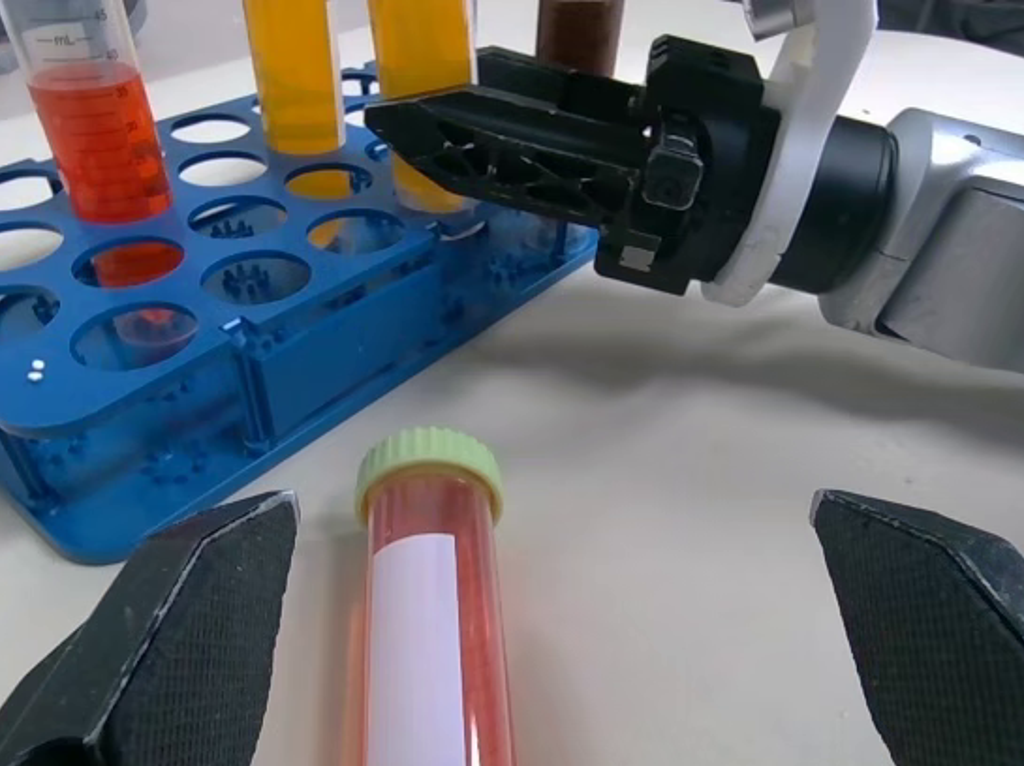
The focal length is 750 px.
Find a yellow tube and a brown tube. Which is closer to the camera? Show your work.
Yellow tube: pixel (423, 36), depth: about 19.5 cm
Brown tube: pixel (577, 29), depth: about 24.0 cm
Comparison: 19.5 < 24.0
Closer: yellow tube
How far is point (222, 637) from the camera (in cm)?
7.6
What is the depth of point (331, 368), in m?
0.211
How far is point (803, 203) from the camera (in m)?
0.183
